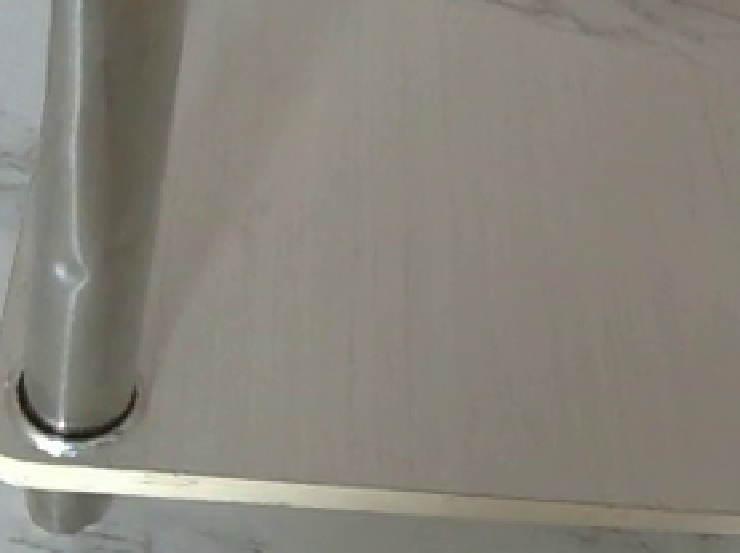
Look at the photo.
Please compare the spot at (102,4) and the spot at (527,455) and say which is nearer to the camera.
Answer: The spot at (102,4), by the look of it.
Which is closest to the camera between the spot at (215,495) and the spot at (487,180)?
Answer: The spot at (215,495).
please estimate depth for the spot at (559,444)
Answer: Depth: 29.9 cm.
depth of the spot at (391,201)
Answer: The camera is 33.3 cm from the spot at (391,201).
